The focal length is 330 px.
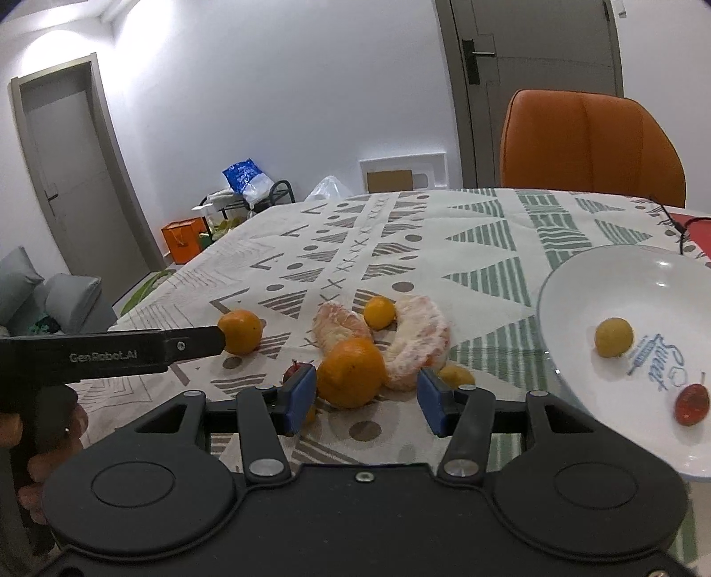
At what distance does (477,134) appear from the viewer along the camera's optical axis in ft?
4.66

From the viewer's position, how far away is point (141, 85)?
1.69m

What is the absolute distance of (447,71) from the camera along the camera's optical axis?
4.221 ft

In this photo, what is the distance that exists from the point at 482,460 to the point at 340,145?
1.83 meters

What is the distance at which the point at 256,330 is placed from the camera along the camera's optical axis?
0.840ft

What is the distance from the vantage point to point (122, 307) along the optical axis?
6.579ft

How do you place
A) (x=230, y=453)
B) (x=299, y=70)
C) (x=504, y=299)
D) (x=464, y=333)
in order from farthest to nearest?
1. (x=299, y=70)
2. (x=504, y=299)
3. (x=464, y=333)
4. (x=230, y=453)

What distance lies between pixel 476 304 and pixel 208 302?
26.9cm

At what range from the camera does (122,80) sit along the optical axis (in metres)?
1.70

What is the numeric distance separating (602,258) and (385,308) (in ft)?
0.59

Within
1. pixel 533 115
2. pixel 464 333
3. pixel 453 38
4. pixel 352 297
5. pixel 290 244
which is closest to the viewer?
pixel 464 333

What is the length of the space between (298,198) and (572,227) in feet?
5.93

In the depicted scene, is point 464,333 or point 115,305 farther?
point 115,305

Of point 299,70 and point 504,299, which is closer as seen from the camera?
point 504,299

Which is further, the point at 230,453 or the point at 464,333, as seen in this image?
the point at 464,333

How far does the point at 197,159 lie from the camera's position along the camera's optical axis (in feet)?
6.47

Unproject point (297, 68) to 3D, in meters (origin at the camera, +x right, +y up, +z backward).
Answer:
(-0.366, 1.212, -1.464)

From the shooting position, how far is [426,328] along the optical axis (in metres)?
0.22

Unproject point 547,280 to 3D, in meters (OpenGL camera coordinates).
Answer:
(0.122, 0.008, -0.198)

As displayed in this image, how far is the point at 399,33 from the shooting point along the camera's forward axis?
1231mm

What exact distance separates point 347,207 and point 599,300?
0.38 meters

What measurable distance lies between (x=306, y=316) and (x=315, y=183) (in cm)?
171.7

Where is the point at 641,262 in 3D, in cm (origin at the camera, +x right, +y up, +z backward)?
(22.7, 2.5, -20.0)
